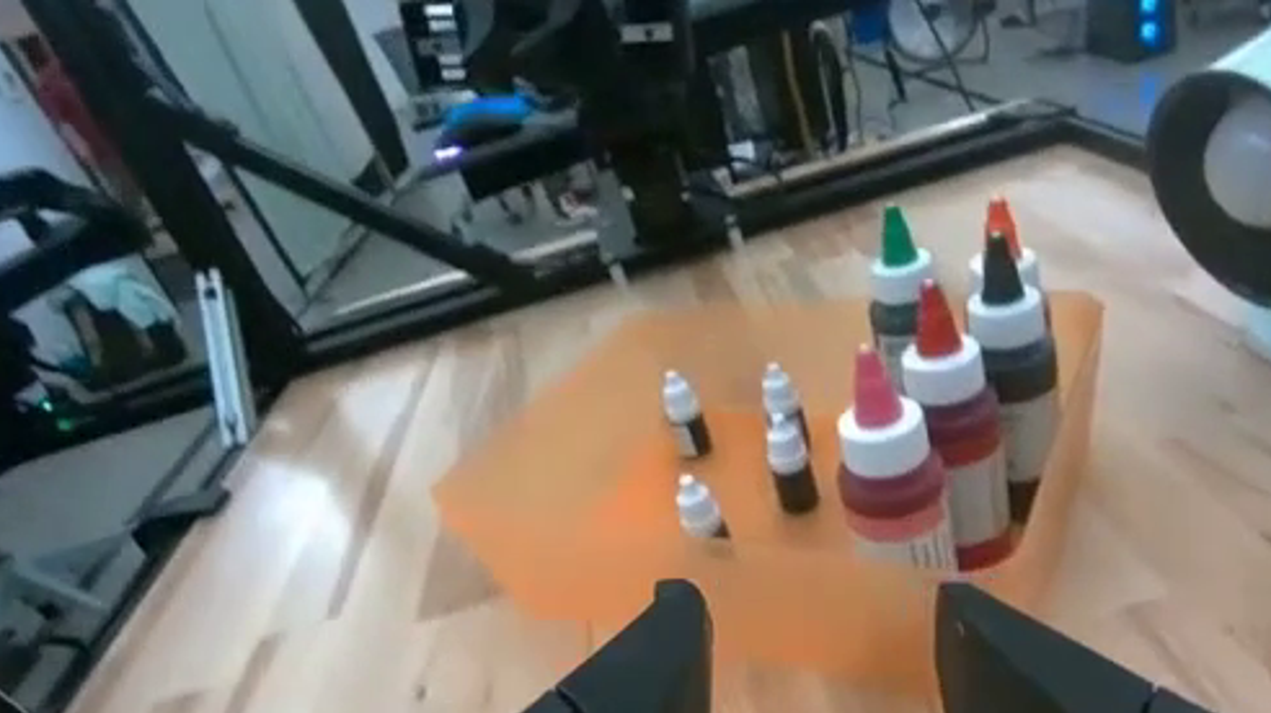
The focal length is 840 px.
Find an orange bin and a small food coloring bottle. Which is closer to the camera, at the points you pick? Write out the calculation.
Orange bin: pixel (554, 499), depth ≈ 41.5 cm
Small food coloring bottle: pixel (892, 489), depth ≈ 26.1 cm
Comparison: 26.1 < 41.5
Closer: small food coloring bottle
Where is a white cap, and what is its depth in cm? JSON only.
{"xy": [698, 505], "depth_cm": 35.0}
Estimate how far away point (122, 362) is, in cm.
323.6
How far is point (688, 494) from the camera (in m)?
0.351
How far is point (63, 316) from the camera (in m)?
3.132
